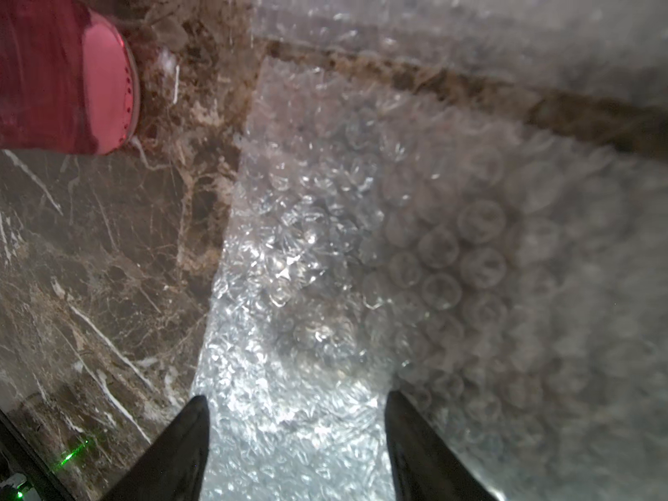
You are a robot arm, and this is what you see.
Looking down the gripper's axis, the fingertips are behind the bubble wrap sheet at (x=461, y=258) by 6 millimeters.
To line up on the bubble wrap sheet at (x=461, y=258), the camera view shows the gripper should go up.
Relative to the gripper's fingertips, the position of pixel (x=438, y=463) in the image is lower.
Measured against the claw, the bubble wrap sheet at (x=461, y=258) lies right.
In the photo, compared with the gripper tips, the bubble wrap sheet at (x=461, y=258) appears higher.
